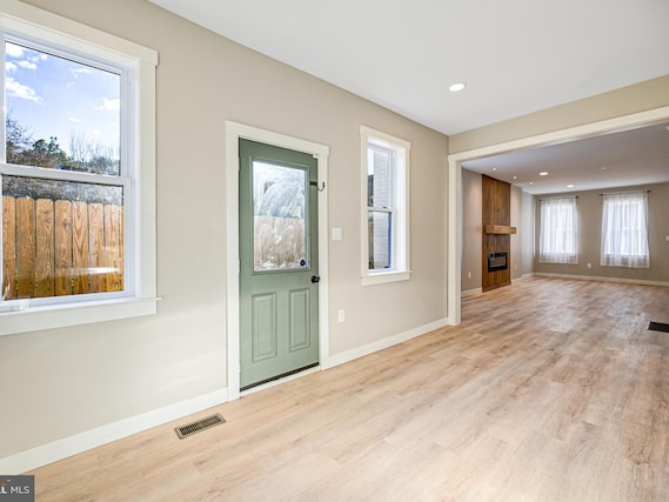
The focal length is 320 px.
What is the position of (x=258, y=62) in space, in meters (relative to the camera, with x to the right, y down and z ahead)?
(-0.64, -1.57, 2.67)

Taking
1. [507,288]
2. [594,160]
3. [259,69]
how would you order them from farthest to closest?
[507,288] → [594,160] → [259,69]

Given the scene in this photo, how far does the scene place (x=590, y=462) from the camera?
186cm

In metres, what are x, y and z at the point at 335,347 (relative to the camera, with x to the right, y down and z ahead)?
(0.01, 0.99, 3.29)

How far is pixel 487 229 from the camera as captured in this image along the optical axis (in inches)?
312

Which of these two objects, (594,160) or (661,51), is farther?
(594,160)

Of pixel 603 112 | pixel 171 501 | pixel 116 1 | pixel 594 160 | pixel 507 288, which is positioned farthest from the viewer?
pixel 507 288

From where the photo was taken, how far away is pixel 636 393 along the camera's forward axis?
273 cm

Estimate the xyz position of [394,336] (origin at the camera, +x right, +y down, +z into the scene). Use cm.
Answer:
(73, 106, 396)

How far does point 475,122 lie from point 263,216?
323cm

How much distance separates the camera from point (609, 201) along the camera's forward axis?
965cm

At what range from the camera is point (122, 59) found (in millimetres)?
2043

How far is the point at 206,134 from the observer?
237 cm

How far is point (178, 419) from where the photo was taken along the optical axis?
225 centimetres

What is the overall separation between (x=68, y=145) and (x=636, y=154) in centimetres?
822

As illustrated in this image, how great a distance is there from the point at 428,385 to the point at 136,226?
2640mm

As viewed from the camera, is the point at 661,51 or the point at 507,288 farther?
the point at 507,288

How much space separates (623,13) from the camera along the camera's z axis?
7.39 feet

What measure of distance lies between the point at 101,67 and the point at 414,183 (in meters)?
3.37

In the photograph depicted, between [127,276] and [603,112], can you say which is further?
[603,112]

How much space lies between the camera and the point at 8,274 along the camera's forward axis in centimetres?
173

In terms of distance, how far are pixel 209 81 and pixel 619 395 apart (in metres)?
4.11

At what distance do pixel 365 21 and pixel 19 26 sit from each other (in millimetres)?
2064
